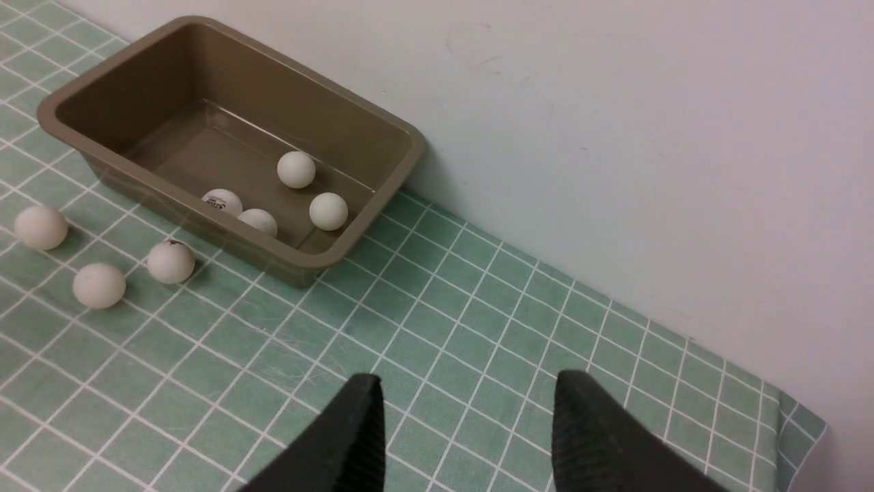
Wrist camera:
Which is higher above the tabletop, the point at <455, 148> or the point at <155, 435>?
The point at <455, 148> is higher.
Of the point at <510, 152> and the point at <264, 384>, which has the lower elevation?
It's the point at <264, 384>.
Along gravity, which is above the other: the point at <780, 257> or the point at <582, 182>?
The point at <780, 257> is higher.
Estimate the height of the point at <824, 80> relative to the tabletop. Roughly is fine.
Its height is 0.33 m.
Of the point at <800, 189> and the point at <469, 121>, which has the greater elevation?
It's the point at <800, 189>.
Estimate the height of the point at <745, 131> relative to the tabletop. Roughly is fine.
Its height is 0.26 m.
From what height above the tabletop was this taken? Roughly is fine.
The camera is at 0.52 m.
